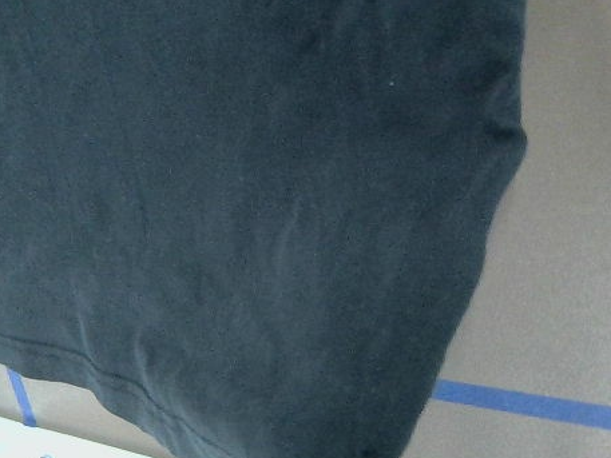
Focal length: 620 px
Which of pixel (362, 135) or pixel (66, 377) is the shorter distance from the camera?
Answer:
pixel (362, 135)
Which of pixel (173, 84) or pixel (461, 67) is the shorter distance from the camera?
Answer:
pixel (461, 67)
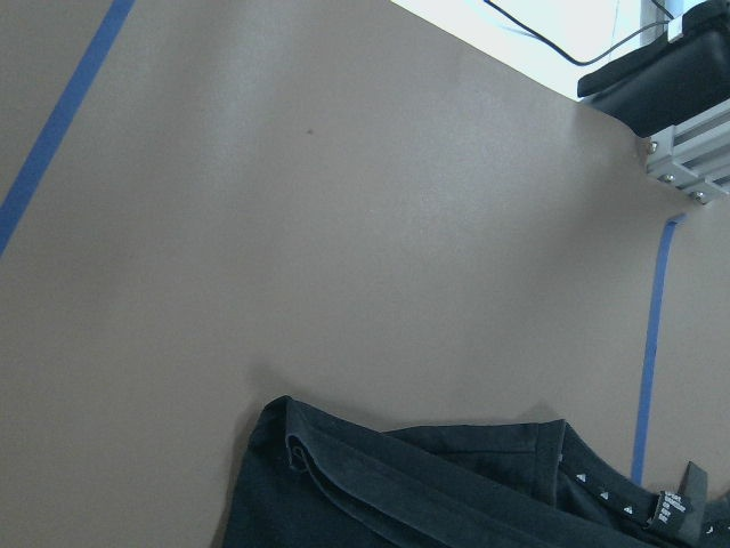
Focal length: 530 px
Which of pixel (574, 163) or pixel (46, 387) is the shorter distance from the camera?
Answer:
pixel (46, 387)
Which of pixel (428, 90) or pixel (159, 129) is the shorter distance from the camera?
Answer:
pixel (159, 129)
